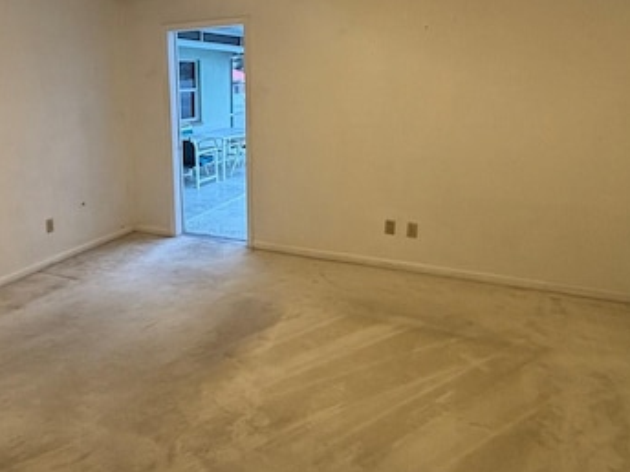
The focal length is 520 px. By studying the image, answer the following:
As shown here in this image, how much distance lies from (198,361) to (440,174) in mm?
2246

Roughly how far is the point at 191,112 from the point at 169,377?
7.51m

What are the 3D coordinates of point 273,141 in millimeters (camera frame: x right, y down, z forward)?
(-363, -802, 4372)

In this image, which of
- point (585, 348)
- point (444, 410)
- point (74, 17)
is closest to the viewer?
point (444, 410)

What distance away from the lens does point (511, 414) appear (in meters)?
2.65

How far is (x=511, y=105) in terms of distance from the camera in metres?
3.78

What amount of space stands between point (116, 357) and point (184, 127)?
6858 mm

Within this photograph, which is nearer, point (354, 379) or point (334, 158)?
point (354, 379)

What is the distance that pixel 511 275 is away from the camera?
410 centimetres

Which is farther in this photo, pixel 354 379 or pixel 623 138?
pixel 623 138

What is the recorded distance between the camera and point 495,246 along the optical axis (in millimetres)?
4076

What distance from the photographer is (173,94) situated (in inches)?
183

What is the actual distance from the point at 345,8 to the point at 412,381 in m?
2.66

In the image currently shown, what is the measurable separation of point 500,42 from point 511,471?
2.63 meters

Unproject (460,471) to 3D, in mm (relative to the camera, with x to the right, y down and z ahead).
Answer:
(520, 876, 2266)

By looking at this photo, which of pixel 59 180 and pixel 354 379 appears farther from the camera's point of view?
pixel 59 180

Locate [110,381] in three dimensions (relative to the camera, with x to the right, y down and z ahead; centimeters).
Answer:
(-104, 73, 262)

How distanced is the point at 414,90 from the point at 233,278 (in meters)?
1.93

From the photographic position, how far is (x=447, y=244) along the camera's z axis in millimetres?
4185

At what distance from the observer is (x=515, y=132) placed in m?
3.82

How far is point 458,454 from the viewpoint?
2356 mm

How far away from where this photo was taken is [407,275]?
4.25 metres

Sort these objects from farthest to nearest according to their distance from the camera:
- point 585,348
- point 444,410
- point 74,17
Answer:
point 74,17 > point 585,348 > point 444,410
